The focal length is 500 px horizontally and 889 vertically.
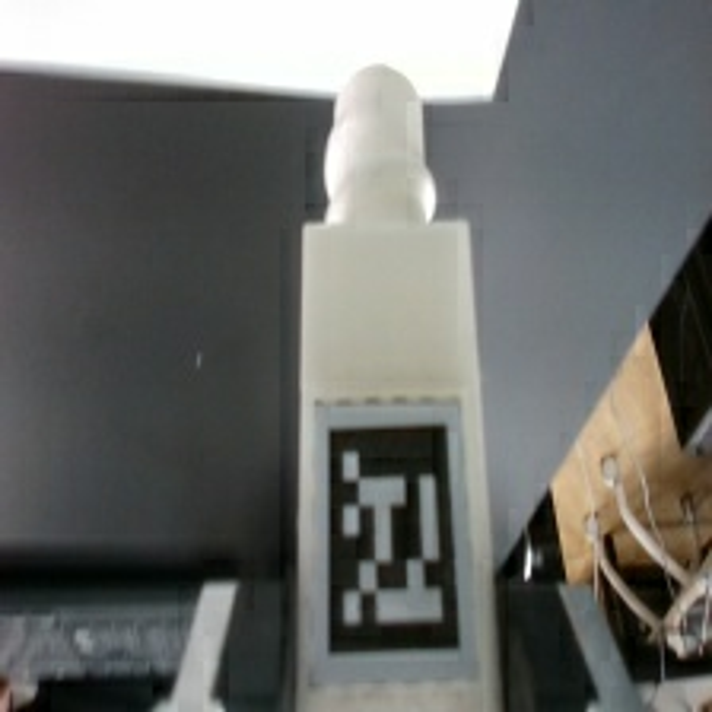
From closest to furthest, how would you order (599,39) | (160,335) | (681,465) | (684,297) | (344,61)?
(344,61) → (599,39) → (160,335) → (684,297) → (681,465)

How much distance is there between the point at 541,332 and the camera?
304 mm

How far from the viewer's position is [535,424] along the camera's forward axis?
36.0cm

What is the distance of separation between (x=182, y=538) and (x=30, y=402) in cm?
14.1

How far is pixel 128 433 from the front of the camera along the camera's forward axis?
32.2cm

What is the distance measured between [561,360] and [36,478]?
35.0cm

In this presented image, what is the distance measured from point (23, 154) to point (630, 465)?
2.29 metres

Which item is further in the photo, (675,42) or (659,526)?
(659,526)

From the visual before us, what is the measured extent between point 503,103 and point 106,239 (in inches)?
7.28

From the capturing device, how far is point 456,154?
0.749 feet

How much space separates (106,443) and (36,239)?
0.368ft

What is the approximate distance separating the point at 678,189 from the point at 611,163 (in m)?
0.04

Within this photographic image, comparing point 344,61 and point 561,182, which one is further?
point 561,182

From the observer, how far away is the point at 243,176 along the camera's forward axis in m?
0.23

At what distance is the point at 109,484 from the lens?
1.157 ft

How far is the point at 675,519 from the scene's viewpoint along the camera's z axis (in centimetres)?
238.2

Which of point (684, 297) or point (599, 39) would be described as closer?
point (599, 39)

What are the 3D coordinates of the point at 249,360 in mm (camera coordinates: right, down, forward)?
(-65, 3, 294)

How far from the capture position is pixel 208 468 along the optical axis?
13.91 inches

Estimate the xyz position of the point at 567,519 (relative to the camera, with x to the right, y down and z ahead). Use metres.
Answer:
(0.947, 0.437, 2.313)

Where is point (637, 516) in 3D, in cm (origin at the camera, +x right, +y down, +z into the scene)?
(126.0, 42.7, 230.2)

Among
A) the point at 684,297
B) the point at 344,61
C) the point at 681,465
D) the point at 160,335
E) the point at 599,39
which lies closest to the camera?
the point at 344,61

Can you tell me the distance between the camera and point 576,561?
2543mm
